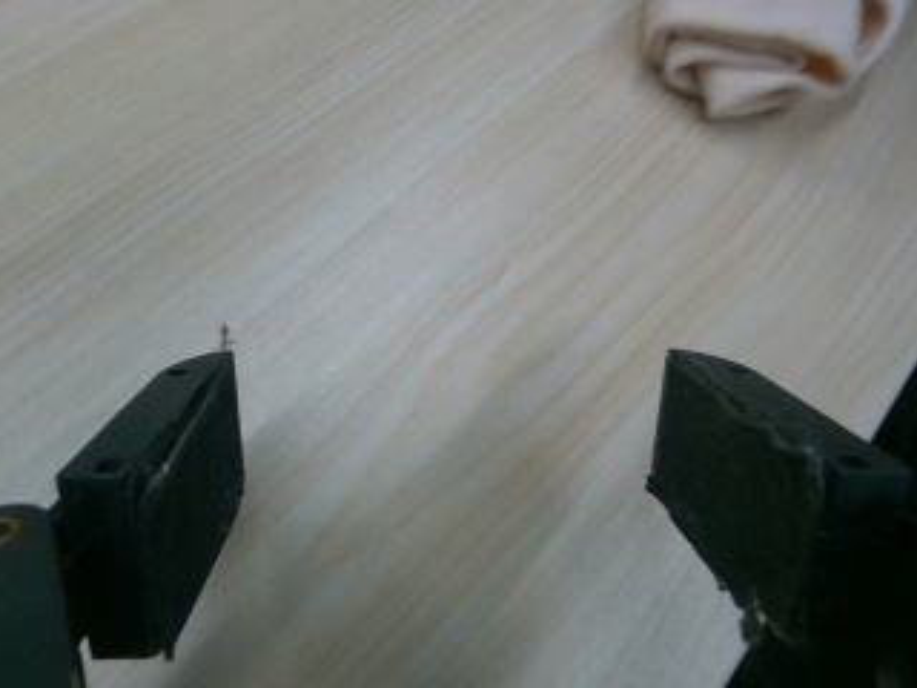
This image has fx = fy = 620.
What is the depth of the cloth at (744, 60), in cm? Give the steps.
Physical size ≈ 5.7 cm
Opposite edges: (646, 60), (878, 60)
Apparent size = 878 - 646 = 232 px
Depth = focal length · physical size / apparent size = 620 · 5.7 / 232 = 15.2 cm
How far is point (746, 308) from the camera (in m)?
0.139
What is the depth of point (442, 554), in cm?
11.1
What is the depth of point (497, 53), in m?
0.160
